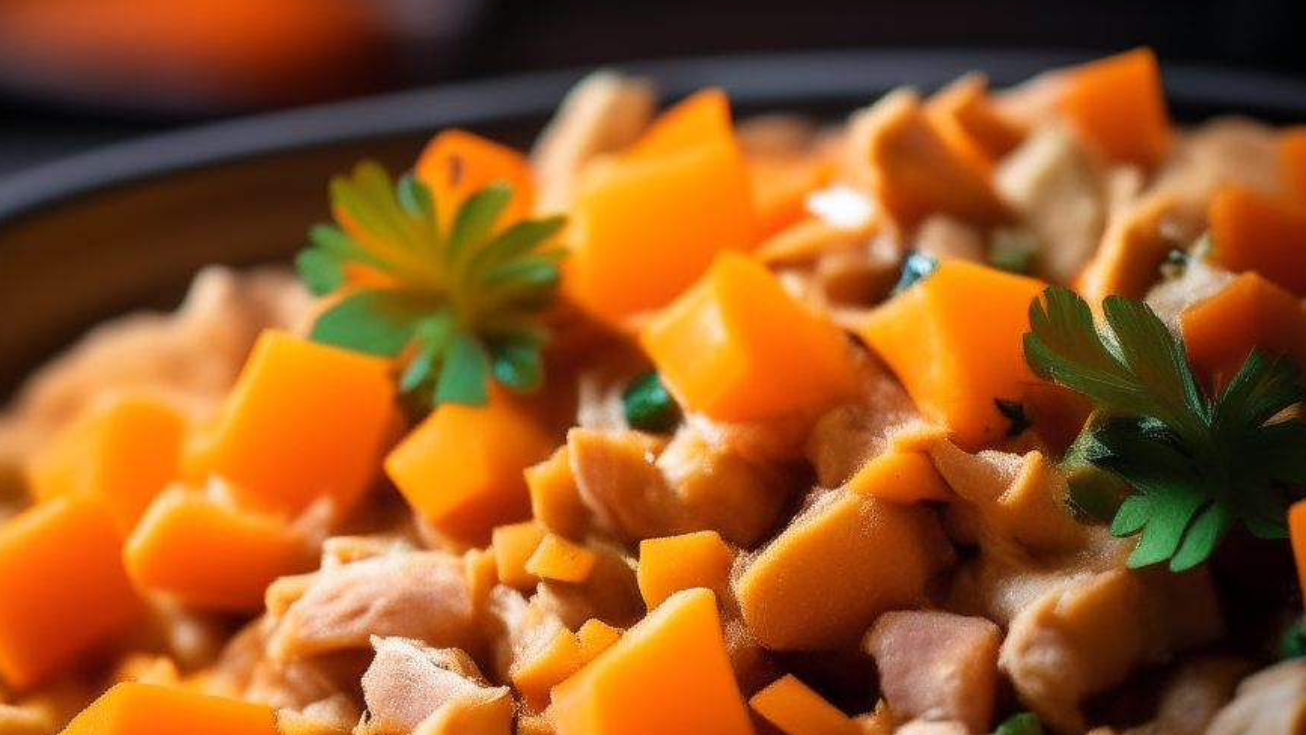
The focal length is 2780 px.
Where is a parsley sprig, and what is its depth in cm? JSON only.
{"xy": [1177, 428], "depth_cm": 24.7}
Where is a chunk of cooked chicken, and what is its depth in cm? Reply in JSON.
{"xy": [380, 606], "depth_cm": 26.6}
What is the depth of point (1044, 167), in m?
0.301
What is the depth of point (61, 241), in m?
0.377
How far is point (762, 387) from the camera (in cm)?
26.3
